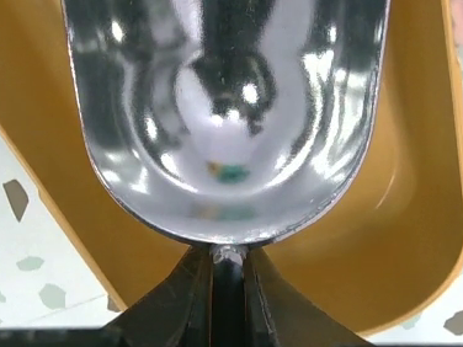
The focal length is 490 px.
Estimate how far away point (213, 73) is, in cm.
10.0
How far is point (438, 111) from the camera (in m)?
0.13
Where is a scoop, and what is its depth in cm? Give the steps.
Location: (227, 9)
Endpoints: (72, 67), (381, 67)
Apparent span = 381 - 72 = 309 px
Real span: about 6.3 cm
Depth = focal length * real span / apparent span = 490 * 6.3 / 309 = 10.0 cm
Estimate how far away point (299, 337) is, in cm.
7.6
